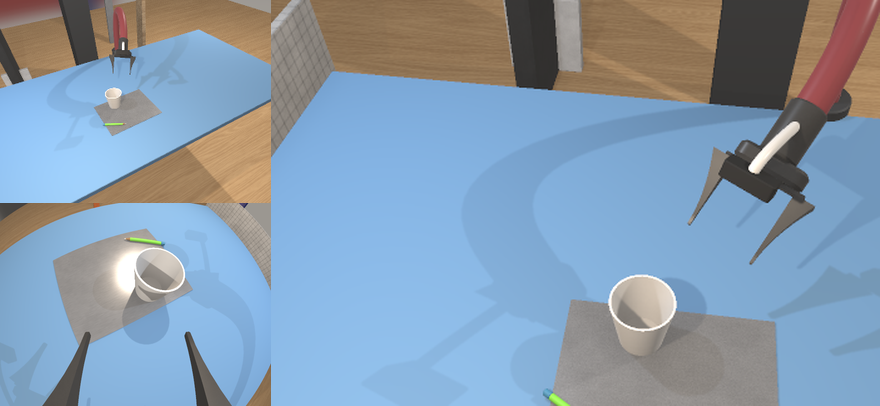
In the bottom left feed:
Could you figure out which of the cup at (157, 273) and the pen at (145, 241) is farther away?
My answer is the pen.
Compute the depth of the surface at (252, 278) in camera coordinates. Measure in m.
Its depth is about 0.368 m.
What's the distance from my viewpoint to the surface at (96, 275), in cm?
Approximately 26.1 cm.
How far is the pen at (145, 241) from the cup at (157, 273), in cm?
roughly 11.7 cm
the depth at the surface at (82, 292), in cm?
Somewhere near 24.5 cm.
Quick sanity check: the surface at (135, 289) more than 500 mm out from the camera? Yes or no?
No
